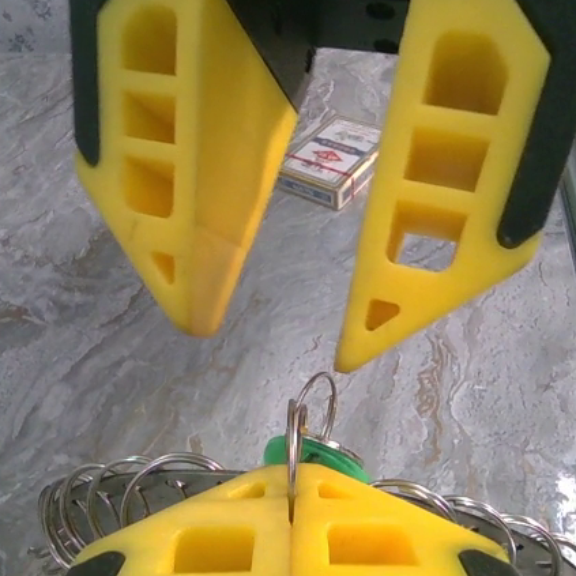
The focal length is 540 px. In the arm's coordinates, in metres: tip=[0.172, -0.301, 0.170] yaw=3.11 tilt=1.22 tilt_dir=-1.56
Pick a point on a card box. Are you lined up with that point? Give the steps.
Card box: at (331, 160)
Spot straight below the gripper: below the image
Gap right in the image ≈ 0.018 m
Gap up in the image ≈ 0.308 m
Image right, in the arm's axes = (cos(yaw), sin(yaw)) = (cos(3.11), sin(3.11)) = (-1.000, 0.032)
Image up, in the arm's axes = (-sin(yaw), cos(yaw)) = (-0.032, -1.000)
Move = gap right × image right + gap up × image up = 0.018 × (-1.000, 0.032) + 0.308 × (-0.032, -1.000) = (-0.028, -0.307) m
Goal = tip + move = (0.172, -0.301) + (-0.028, -0.307) = (0.144, -0.608) m
Distance to move = √((-0.028)² + (-0.307)²) = 0.308 m
Lined up (within 0.02 m)? 0.308 ≥ 0.02, so no
